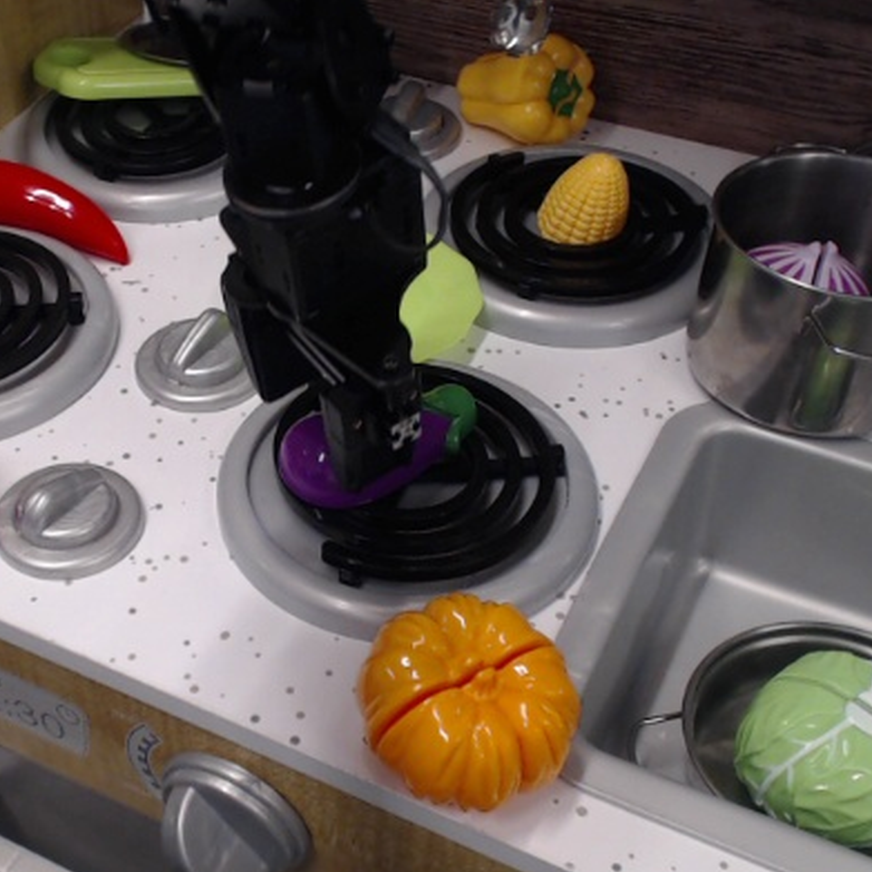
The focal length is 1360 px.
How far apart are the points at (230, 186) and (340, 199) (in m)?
0.031
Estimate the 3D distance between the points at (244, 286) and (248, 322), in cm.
1.2
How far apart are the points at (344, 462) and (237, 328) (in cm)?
6.7
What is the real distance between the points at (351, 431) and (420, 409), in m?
0.024
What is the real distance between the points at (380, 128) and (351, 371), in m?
0.072
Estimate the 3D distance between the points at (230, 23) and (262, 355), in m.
0.147
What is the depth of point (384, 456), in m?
0.431
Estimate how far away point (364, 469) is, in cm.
41.7
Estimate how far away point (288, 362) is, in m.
0.471
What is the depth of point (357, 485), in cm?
42.6
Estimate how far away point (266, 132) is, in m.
0.361
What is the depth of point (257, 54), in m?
0.358
